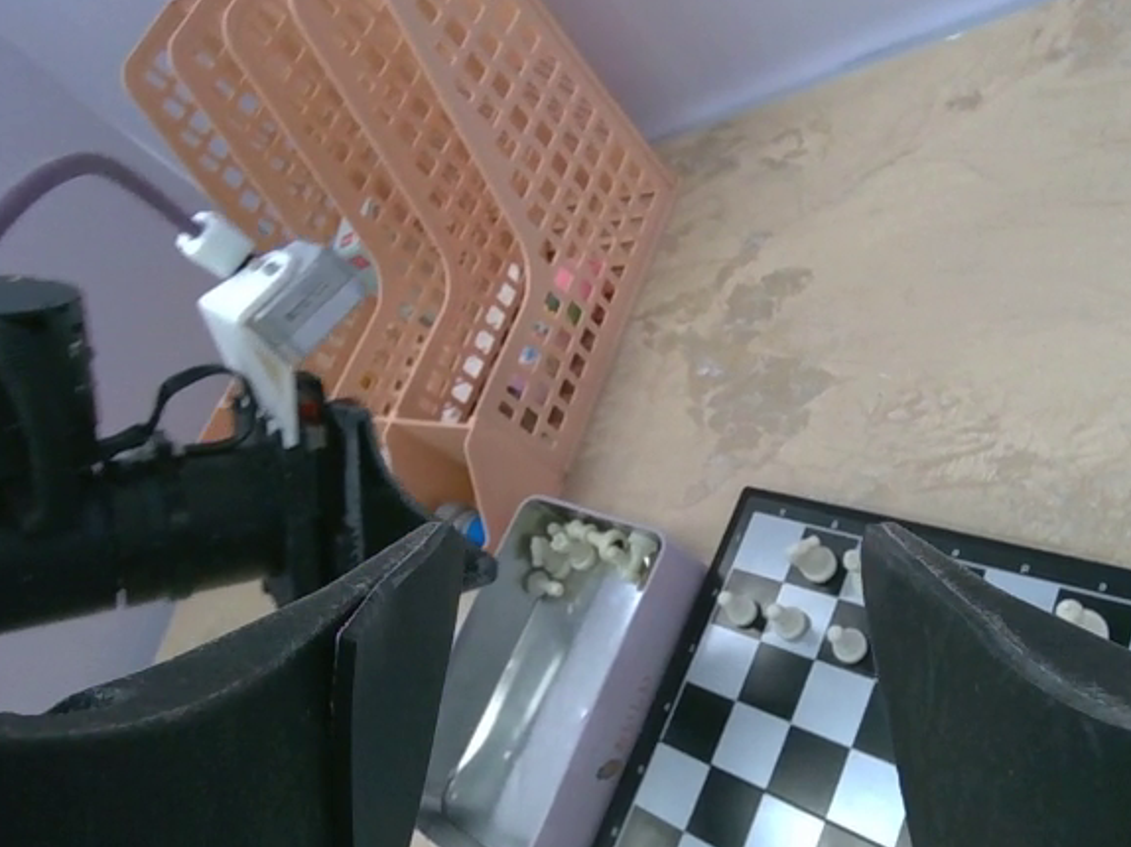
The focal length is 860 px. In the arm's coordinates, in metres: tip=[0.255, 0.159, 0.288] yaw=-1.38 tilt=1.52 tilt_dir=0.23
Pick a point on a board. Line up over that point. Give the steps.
Board: at (753, 824)
Where the gripper would land: (1027, 825)
Gap right in the picture ~ -0.113 m
Gap up in the picture ~ 0.010 m
Picture right, in the arm's axes = (cos(yaw), sin(yaw)) = (cos(-1.38), sin(-1.38)) = (0.190, -0.982)
Picture up, in the arm's axes = (-sin(yaw), cos(yaw)) = (0.982, 0.190)
Move = gap right * picture right + gap up * picture up = -0.113 * (0.190, -0.982) + 0.010 * (0.982, 0.190) = (-0.012, 0.113) m
New position = tip + move = (0.255, 0.159) + (-0.012, 0.113) = (0.243, 0.272) m
Distance to move = sqrt((-0.012)**2 + 0.113**2) = 0.114 m
Lined up before the move (within 0.02 m)? 0.114 >= 0.02, so no
